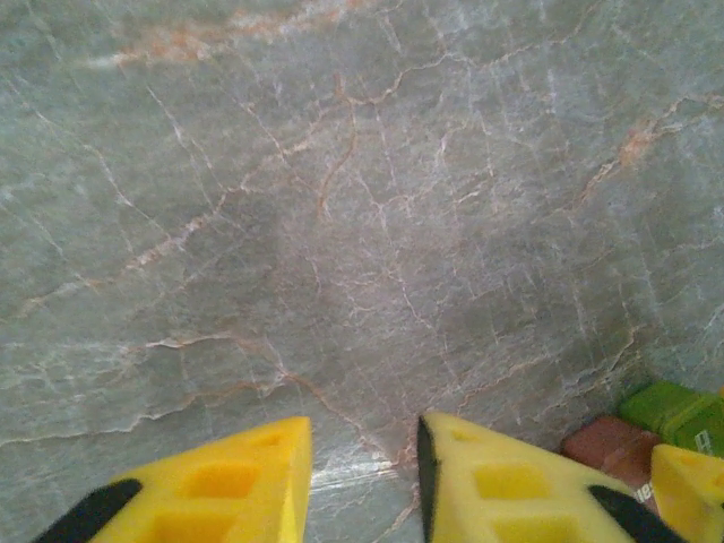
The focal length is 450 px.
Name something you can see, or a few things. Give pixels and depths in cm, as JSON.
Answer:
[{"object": "containers", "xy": [611, 444], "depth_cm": 15.9}]

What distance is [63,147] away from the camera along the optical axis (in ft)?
0.389

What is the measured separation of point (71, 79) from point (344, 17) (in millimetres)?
79

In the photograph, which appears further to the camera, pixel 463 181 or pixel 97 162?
pixel 463 181

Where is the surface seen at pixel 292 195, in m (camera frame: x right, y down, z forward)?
(-0.020, -0.024, 0.136)

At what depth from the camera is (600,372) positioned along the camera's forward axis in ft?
0.577

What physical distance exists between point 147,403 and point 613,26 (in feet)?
0.674

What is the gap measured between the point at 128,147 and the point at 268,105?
4.1 centimetres

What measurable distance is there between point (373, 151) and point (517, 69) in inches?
2.38

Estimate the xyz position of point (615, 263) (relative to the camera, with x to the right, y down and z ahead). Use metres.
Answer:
(0.101, -0.004, 0.173)

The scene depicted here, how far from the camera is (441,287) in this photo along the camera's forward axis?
15.3 cm

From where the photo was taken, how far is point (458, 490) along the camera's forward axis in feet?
0.221

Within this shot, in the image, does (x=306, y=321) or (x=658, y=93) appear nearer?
(x=306, y=321)

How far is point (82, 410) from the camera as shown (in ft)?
0.413

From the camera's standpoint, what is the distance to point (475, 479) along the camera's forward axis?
0.222 ft

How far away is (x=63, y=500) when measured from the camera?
12.7cm

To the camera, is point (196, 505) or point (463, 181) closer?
point (196, 505)

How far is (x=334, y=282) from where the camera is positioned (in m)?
0.143
